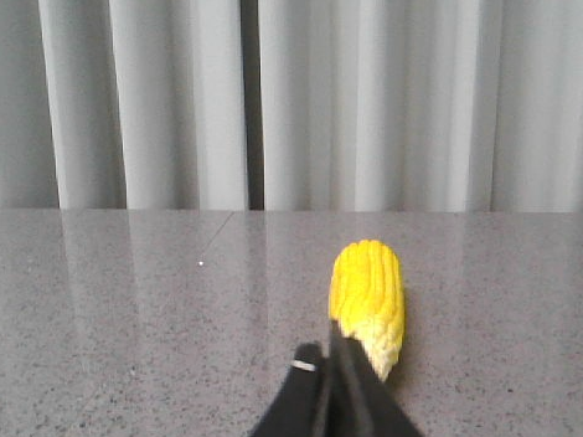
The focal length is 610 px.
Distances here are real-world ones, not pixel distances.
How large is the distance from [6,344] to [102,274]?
0.132 metres

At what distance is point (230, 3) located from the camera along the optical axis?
2.333 feet

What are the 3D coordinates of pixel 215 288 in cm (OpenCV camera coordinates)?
(-6.2, 5.7, 50.4)

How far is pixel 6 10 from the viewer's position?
2.447 ft

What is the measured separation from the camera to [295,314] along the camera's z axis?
45.1 cm

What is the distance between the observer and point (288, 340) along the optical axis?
0.409 metres

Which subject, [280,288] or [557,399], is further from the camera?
[280,288]

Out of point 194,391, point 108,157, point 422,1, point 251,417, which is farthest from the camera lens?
point 108,157

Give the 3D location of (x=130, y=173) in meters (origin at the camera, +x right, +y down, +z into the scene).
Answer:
(-0.202, -0.057, 0.782)

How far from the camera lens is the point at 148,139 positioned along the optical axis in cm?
77.0

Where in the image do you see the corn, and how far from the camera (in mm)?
(369,297), 367 mm

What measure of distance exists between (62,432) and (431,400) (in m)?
0.194

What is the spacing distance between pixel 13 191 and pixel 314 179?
1.262ft

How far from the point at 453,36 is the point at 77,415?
55.4 cm

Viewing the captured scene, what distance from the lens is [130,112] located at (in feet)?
2.493

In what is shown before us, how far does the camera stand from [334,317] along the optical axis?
14.41 inches

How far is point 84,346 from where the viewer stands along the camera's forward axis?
41.0 centimetres

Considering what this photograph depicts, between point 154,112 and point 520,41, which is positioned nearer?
point 520,41
